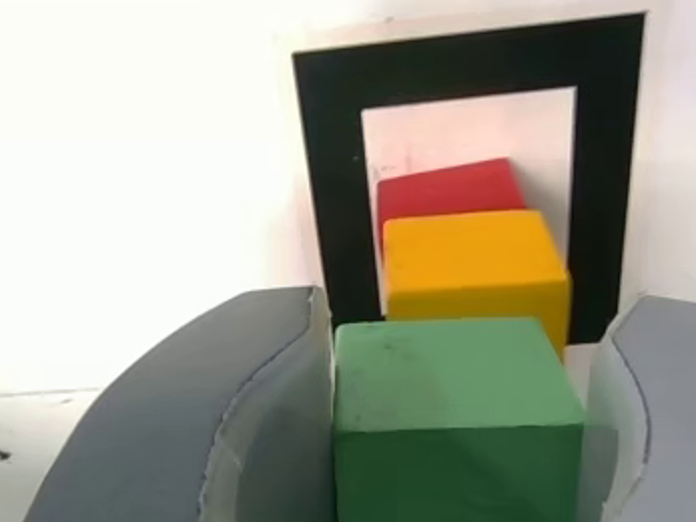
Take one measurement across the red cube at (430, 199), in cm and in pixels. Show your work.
Actual span ~ 4.2 cm
Edge pixels: (378, 215), (516, 175)
Span in the image = sqrt((516 - 378)**2 + (215 - 175)**2) = 144 px
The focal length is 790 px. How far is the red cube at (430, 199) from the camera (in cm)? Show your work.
Distance = focal length * actual span / span in the image = 790 * 4.2 / 144 = 23.0 cm
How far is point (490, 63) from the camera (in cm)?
22.0
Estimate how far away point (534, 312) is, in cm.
17.8
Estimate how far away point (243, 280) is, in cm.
26.3
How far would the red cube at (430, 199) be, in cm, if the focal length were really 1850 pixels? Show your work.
Distance = focal length * actual span / span in the image = 1850 * 4.2 / 144 = 54.0 cm
